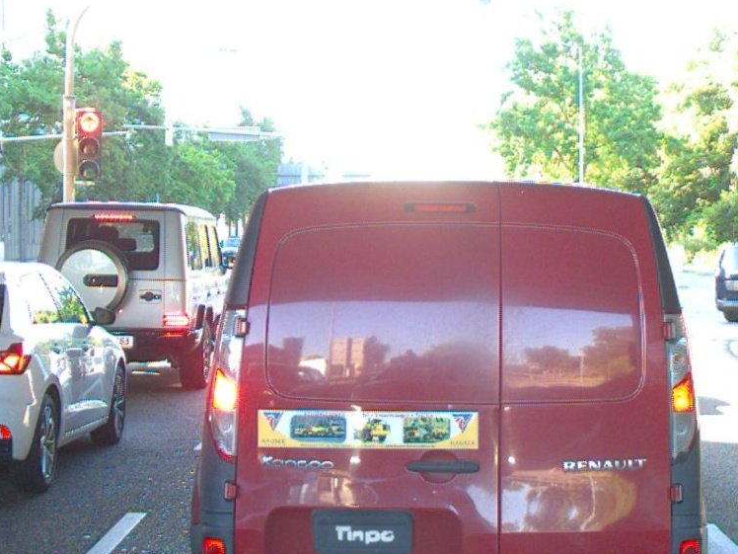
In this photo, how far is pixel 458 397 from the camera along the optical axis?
5.07 m

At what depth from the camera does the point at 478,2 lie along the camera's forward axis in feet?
85.2

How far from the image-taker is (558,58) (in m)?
73.3

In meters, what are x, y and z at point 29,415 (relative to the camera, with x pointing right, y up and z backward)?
(-2.09, -0.81, -9.94)

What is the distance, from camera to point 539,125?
7196cm

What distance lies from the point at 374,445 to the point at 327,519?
0.90 ft

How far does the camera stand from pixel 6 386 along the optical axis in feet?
32.5

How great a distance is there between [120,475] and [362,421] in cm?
641

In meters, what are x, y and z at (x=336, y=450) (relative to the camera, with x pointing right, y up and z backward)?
(-0.10, -0.53, -5.09)

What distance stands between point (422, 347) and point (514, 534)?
634 millimetres

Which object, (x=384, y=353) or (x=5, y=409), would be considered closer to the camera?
(x=384, y=353)

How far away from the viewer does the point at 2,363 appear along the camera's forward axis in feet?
32.3

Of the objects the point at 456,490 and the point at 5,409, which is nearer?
the point at 456,490

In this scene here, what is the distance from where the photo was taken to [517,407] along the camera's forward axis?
5.05m

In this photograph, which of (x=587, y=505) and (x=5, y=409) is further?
(x=5, y=409)

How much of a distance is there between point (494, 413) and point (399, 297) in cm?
46

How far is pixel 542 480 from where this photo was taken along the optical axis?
5043mm

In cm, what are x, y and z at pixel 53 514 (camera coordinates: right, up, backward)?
(-186, -134, -956)

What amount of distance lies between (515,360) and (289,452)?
77 centimetres

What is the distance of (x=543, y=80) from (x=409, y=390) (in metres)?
68.8

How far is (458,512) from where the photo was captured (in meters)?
5.06
